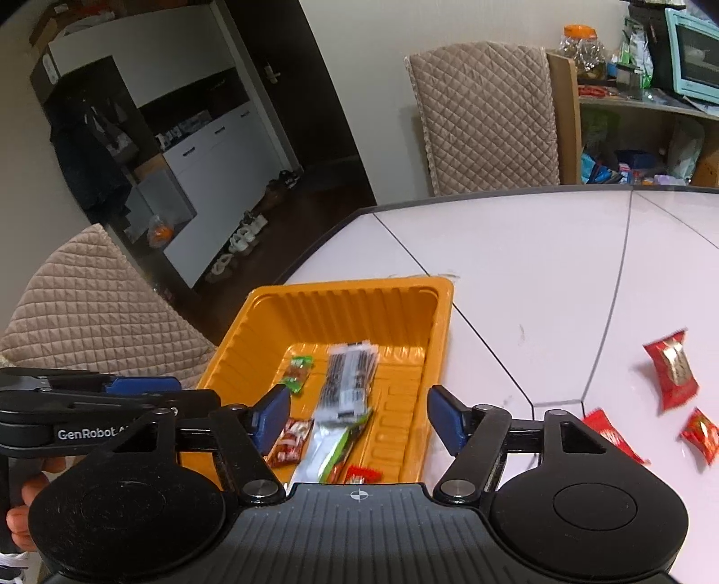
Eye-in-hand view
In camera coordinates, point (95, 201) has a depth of 1447 millimeters.
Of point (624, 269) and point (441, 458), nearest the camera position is point (441, 458).
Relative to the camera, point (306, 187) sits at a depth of 2694 millimeters.
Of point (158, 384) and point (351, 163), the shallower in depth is point (158, 384).
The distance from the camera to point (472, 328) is 318 millimeters.
